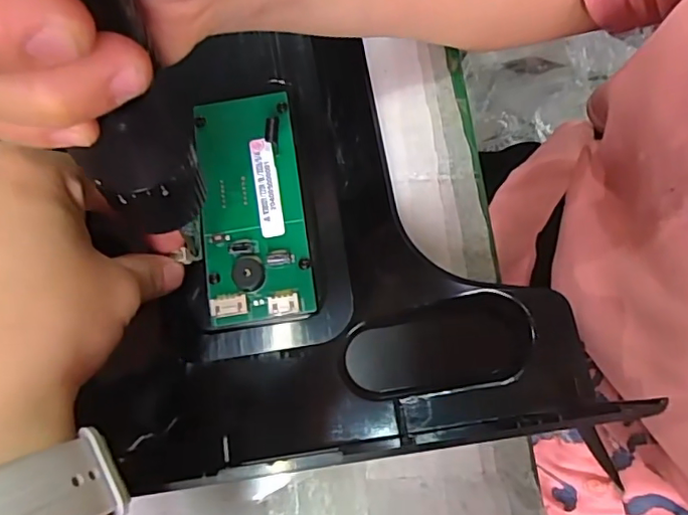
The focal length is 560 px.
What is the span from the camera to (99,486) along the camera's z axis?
5.47 inches

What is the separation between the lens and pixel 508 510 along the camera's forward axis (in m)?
0.224

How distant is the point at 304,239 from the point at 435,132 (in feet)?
0.294

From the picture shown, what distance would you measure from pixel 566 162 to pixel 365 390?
248 mm

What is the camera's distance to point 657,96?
0.715 ft

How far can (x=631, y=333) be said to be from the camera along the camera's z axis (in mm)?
232

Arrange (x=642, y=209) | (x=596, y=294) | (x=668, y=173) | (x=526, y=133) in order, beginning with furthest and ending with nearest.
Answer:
(x=526, y=133) > (x=596, y=294) > (x=642, y=209) > (x=668, y=173)

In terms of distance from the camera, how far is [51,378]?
0.479 ft

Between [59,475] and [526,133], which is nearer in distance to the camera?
[59,475]

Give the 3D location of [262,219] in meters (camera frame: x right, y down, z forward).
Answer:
(-0.037, -0.017, 0.254)

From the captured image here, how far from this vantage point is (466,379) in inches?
9.21

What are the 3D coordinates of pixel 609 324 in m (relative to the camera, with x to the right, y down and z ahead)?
(0.116, 0.029, 0.248)

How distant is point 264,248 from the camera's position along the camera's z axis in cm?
25.0

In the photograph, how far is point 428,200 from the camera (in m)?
0.268

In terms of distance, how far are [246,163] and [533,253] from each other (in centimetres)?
19.3

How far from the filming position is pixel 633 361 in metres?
0.225

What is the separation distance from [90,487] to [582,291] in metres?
0.225

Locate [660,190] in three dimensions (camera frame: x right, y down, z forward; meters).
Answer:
(0.123, -0.026, 0.218)

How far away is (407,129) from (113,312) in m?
0.169

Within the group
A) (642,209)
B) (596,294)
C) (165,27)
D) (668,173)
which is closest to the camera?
(165,27)

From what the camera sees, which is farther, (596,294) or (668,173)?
(596,294)

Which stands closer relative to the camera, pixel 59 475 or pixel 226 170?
pixel 59 475

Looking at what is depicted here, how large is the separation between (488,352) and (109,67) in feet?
0.589
